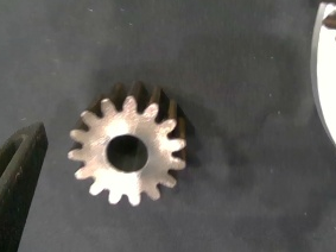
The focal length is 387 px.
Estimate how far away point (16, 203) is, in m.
0.099
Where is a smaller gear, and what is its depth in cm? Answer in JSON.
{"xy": [128, 150], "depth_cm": 14.8}
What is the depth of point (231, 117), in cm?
16.1
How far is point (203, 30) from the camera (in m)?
0.148
